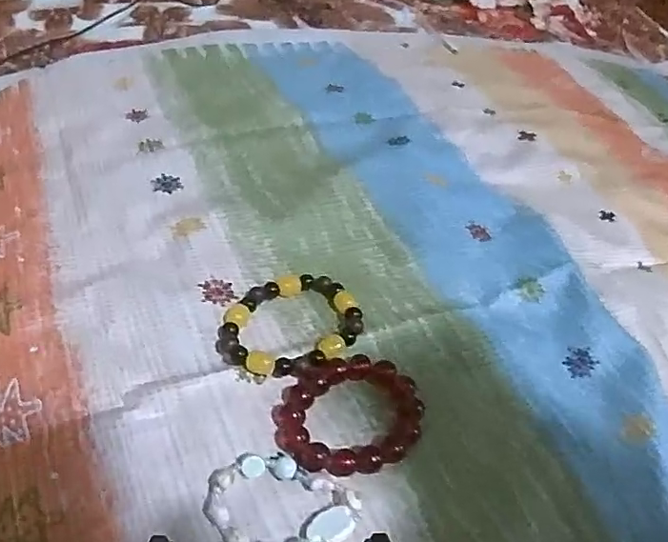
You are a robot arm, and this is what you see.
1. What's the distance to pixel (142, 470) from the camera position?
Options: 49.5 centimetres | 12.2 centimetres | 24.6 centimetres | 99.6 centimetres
24.6 centimetres
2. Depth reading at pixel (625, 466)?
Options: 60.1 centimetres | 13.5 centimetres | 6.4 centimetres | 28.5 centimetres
28.5 centimetres
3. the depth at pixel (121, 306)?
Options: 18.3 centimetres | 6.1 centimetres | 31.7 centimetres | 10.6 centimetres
31.7 centimetres
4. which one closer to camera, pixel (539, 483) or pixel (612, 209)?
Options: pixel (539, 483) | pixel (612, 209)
pixel (539, 483)
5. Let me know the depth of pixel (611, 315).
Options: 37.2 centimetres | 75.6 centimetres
37.2 centimetres
